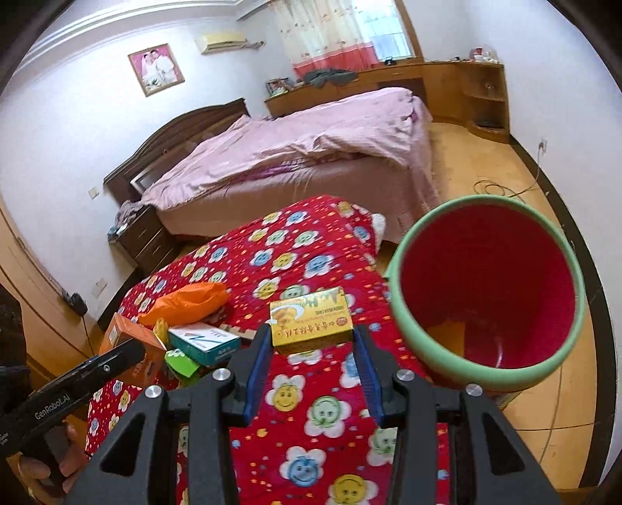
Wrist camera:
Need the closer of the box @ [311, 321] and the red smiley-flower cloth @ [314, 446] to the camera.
The box is closer.
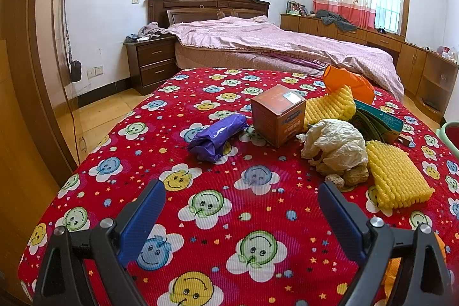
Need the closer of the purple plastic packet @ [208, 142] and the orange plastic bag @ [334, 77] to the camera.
The purple plastic packet is closer.
